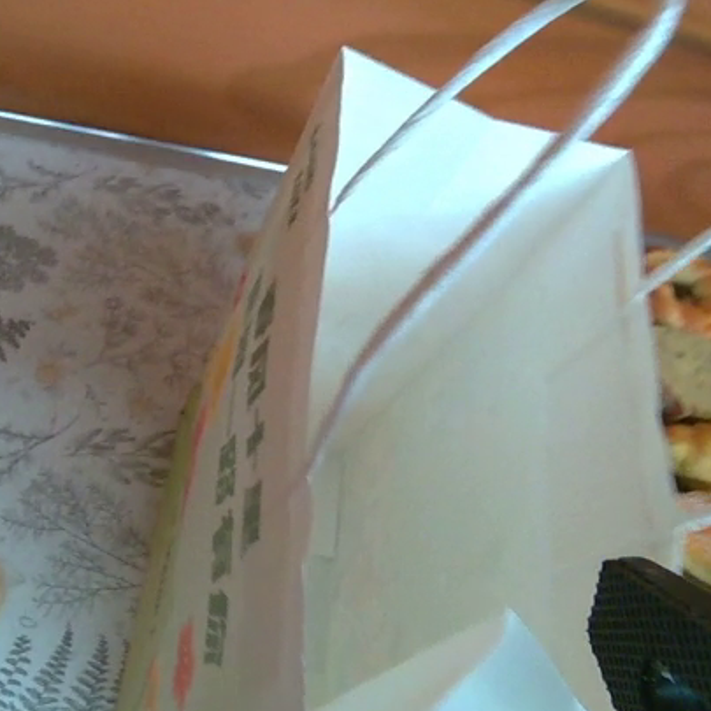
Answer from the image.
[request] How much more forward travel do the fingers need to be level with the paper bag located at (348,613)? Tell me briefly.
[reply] 188 mm more.
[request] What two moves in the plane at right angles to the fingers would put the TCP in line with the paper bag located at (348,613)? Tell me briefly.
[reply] Slide 37 mm right and 205 mm down.
